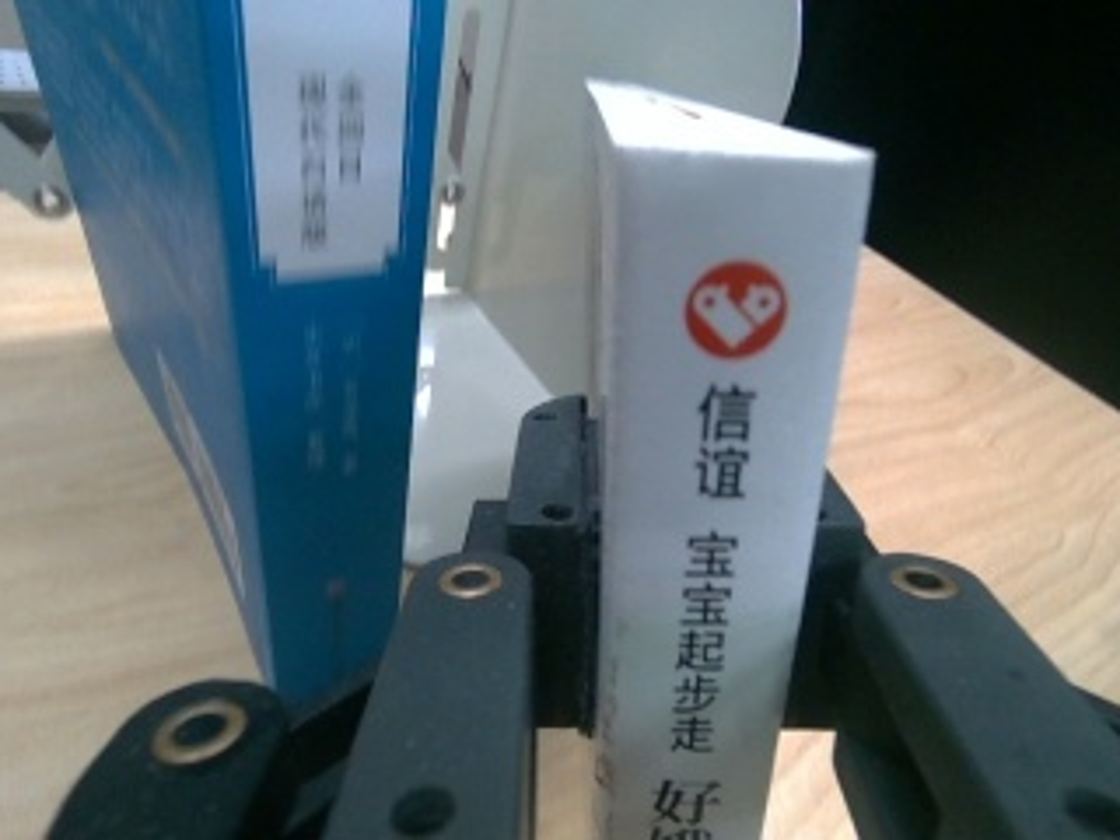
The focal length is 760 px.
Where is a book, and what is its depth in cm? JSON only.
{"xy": [733, 204], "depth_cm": 5.7}
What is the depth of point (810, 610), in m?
0.081
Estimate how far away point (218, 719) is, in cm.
6.0
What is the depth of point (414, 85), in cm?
9.6
